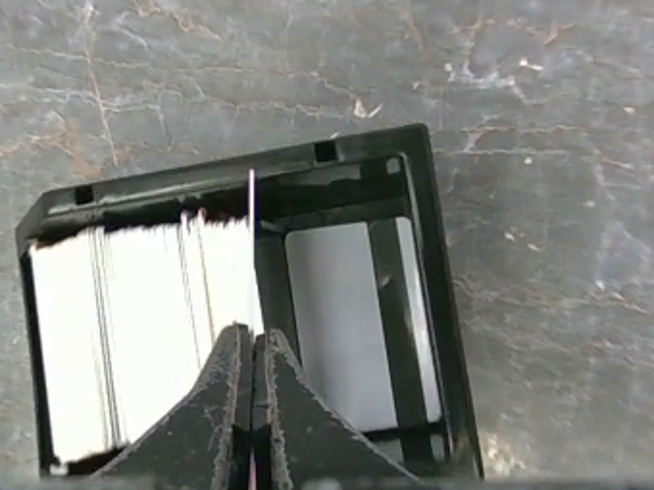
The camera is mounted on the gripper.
* **measured depth of the surface at x=520, y=223 (inches):** 13
* **lens-to-surface at x=16, y=362 distance (inches):** 14
* **measured distance the surface at x=16, y=362 to the surface at x=218, y=285 (inches):** 5
* **the surface at x=29, y=189 camera distance (inches):** 14
* **the surface at x=4, y=220 z distance from camera (inches):** 14
